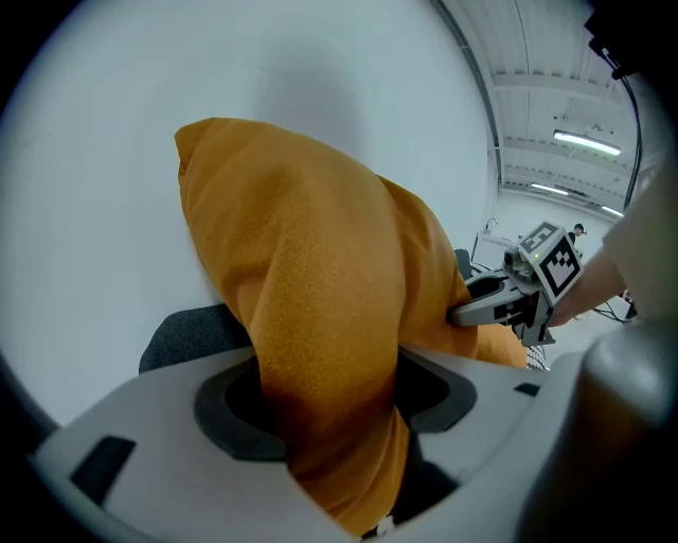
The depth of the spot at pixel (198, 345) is six inches.
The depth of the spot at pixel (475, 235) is fifty-seven inches.
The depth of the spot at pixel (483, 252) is fifty-eight inches.
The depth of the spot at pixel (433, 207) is twenty-one inches.
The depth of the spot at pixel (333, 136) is nine inches.
